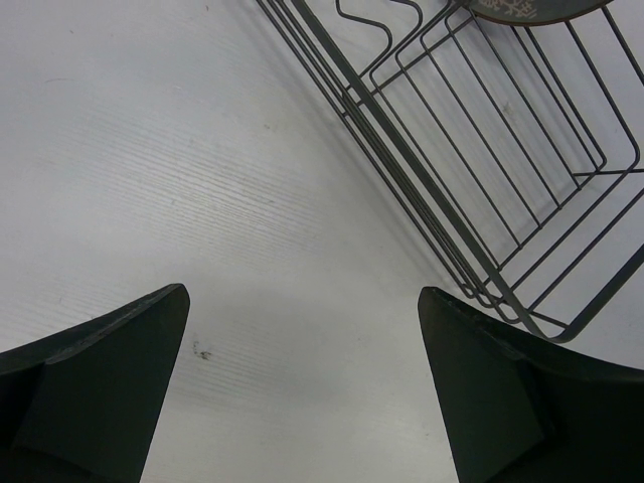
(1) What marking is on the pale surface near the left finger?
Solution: A small dark smudge
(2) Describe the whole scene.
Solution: A dark wire rack stands on a pale, scuffed surface at the upper right, with part of a dark, rounded object at the top edge. Two black gripper fingers reach in from the lower left and lower right corners. The surface between the fingers is empty apart from some small marks.
(3) if the hand moves 0.11 m straight ahead, does it still fall short of the rack located at column 483, row 200
(Y/N)
Solution: Y
(4) Looking at the gripper, is the rack located at column 483, row 200 off to its left or its right?
Solution: Confirmed: right.
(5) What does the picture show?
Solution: A robot gripper's two black fingers over a pale surface, with a dark wire rack at the upper right.
